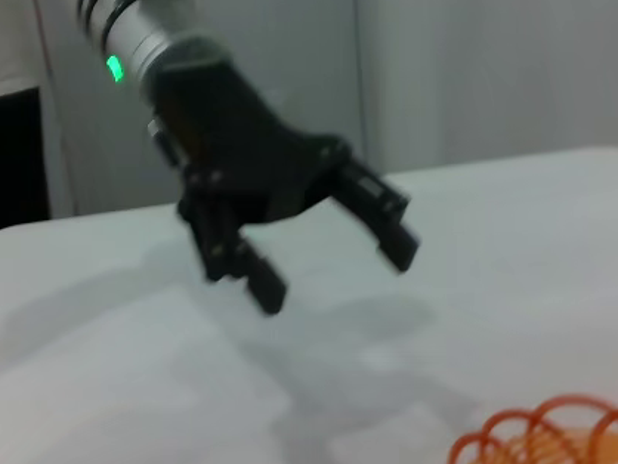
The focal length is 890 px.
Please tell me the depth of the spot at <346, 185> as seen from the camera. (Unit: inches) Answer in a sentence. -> Relative to the camera, the spot at <346, 185> sits at a depth of 16.8 inches.
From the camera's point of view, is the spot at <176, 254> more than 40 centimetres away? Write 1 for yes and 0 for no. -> 1
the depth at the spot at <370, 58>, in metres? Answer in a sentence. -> Measured from the camera, the spot at <370, 58> is 1.863 metres away.
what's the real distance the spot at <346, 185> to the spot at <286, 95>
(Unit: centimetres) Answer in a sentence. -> The straight-line distance between the spot at <346, 185> and the spot at <286, 95> is 152.0 centimetres.
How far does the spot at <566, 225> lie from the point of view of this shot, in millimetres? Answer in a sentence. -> Measured from the camera, the spot at <566, 225> is 708 millimetres away.
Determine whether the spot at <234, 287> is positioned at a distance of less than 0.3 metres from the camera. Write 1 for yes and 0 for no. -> 0
